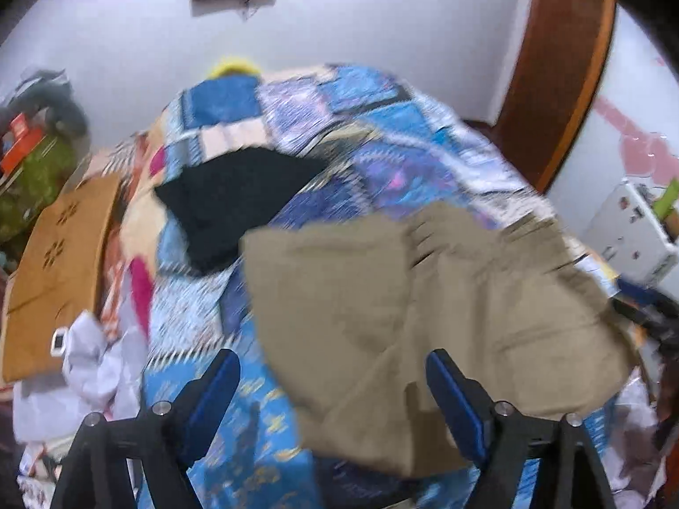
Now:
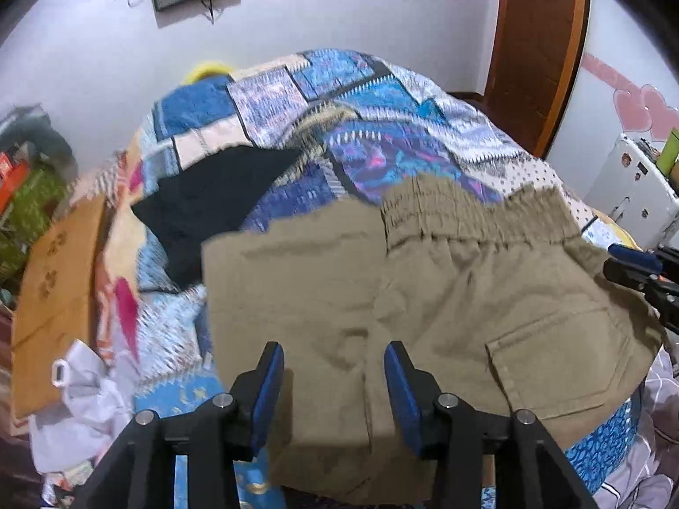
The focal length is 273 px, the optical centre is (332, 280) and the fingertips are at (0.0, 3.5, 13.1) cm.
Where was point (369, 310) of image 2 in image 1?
[394, 309]
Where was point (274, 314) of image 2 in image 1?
[311, 304]
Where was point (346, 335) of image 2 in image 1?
[373, 329]
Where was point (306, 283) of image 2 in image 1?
[340, 281]
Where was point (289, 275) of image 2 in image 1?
[324, 272]
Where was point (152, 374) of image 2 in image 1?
[164, 352]
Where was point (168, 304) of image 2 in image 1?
[187, 286]
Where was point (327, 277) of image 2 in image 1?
[358, 278]
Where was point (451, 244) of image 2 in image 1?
[468, 263]
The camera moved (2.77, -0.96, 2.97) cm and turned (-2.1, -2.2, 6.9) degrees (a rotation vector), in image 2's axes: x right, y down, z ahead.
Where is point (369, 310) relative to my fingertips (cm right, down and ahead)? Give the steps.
Match in image 1: (394, 309)
Lens distortion: small
With the camera's turn undone = (394, 309) rotated by (2.1, 2.2, -6.9) degrees = (407, 291)
Parallax in x = 407 - 369 = 38 px
Pixels from centre = 407 - 332 = 75 px
Depth = (focal length * move right - pixels from centre * move ahead) / parallax = (273 * 2.77 - 75 * 2.97) / 38 = (756.21 - 222.75) / 38 = 533.46 / 38 = 14.0 cm
Right of the camera = (x - centre x) * depth / focal length = (369 - 332) * 14.0 / 273 = 1.9 cm
Down from the camera = (y - centre y) * depth / focal length = (310 - 280) * 14.0 / 273 = 1.5 cm
From the fingertips = (right, down, depth) - fingertips = (1.9, 1.5, 14.0) - (0.0, 3.5, 13.1) = (1.9, -2.0, 0.9) cm
Between the fingers? maybe
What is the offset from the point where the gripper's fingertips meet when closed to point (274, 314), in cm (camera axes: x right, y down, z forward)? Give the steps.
Match in image 1: (311, 304)
Lens distortion: small
With the camera's turn undone = (311, 304) rotated by (2.1, 2.2, -6.9) degrees = (324, 296)
Parallax in x = 324 - 274 = 50 px
Pixels from centre = 324 - 332 = -8 px
Depth = (focal length * move right - pixels from centre * move ahead) / parallax = (273 * 2.77 - (-8) * 2.97) / 50 = (756.21 - (-23.76)) / 50 = 779.97 / 50 = 15.6 cm
Right of the camera = (x - centre x) * depth / focal length = (274 - 332) * 15.6 / 273 = -3.3 cm
Down from the camera = (y - centre y) * depth / focal length = (314 - 280) * 15.6 / 273 = 1.9 cm
From the fingertips = (right, down, depth) - fingertips = (-3.3, 1.9, 15.6) - (0.0, 3.5, 13.1) = (-3.3, -1.6, 2.5) cm
Between the fingers? no
